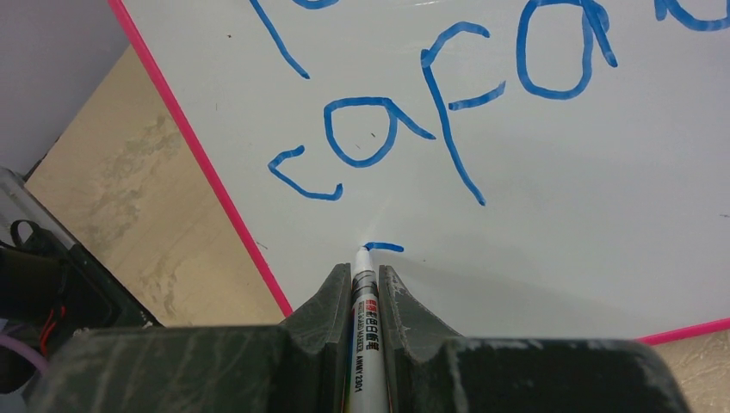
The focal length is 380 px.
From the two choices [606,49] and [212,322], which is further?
[212,322]

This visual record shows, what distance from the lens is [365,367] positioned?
86 mm

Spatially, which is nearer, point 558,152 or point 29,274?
point 558,152

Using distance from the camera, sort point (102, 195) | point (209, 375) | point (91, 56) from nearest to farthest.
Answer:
point (209, 375) → point (102, 195) → point (91, 56)

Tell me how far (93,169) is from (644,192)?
0.554m

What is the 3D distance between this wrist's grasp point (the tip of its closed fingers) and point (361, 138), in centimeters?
6.1

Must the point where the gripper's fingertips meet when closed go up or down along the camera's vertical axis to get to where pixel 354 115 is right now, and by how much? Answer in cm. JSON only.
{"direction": "up", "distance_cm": 6.8}

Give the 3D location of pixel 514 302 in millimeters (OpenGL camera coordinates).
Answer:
(71, -45, -185)

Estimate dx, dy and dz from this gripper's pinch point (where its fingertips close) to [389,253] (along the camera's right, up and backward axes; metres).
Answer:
(0.011, 0.006, -0.035)

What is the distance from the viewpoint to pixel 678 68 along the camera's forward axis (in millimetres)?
153

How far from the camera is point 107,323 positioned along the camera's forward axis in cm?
34.4

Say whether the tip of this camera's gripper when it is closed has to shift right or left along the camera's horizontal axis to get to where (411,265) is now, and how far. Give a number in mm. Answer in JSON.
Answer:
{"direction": "right", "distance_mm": 21}

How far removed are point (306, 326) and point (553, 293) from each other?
14.5cm

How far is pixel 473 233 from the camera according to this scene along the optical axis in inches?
6.77

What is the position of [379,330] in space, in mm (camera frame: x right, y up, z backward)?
(2, -32, -100)

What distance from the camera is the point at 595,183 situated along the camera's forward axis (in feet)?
0.550

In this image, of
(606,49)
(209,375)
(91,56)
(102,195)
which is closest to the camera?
(209,375)

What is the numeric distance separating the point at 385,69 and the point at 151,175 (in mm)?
360

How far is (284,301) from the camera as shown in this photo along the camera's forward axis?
0.655 feet

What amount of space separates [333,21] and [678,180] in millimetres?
168

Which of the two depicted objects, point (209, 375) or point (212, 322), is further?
point (212, 322)

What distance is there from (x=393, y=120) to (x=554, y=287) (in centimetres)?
11.3

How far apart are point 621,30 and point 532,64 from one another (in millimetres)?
38

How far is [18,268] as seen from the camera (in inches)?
13.50

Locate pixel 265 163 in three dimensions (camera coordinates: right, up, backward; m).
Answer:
(-0.050, 0.023, -0.175)

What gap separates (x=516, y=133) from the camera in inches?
6.21

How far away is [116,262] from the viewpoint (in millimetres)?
382
